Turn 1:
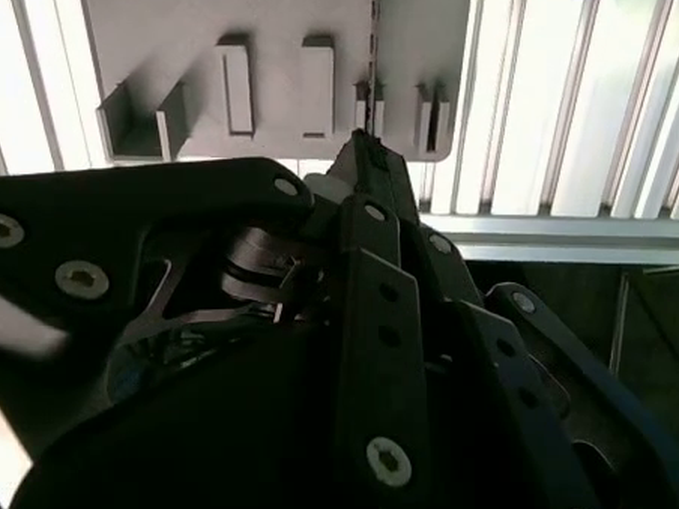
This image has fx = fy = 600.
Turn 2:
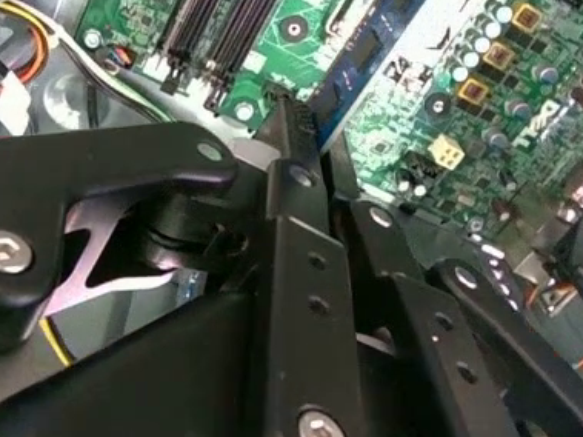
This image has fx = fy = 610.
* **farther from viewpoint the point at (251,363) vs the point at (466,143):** the point at (466,143)
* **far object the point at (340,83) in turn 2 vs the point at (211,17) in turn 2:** the point at (211,17) in turn 2
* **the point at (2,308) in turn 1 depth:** 7.0cm
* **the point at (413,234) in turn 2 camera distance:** 30.7cm
